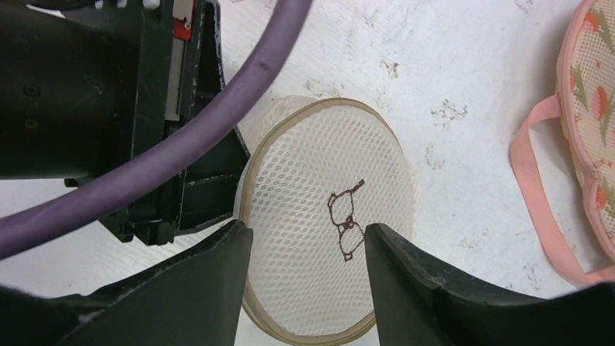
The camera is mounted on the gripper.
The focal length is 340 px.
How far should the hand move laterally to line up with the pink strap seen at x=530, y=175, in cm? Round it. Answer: 21 centimetres right, more or less.
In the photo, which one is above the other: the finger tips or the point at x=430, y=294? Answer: In the photo, the finger tips are above the point at x=430, y=294.
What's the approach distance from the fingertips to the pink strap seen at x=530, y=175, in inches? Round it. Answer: About 5 inches, forward only.
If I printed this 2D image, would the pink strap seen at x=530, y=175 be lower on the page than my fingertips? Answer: No.
